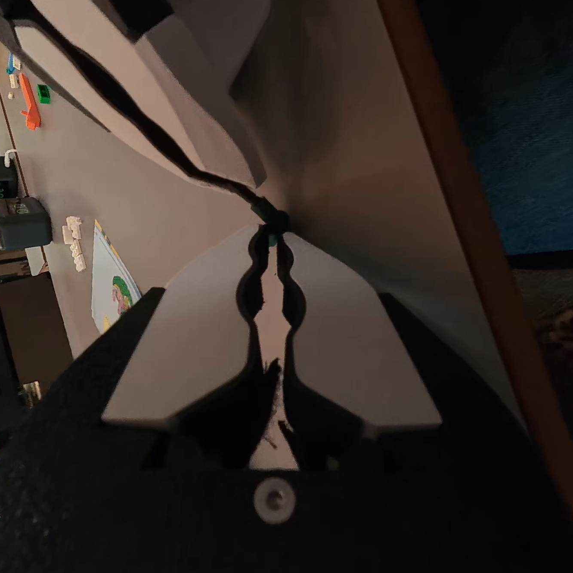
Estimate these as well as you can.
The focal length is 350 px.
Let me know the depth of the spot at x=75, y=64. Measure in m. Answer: 0.103 m
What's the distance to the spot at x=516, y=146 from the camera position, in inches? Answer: 7.1 in
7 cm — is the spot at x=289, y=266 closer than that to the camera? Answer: no
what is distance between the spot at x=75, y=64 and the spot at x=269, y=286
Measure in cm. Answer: 10.9 cm
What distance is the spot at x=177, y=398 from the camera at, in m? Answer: 0.068 m
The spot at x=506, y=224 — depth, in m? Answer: 0.215 m
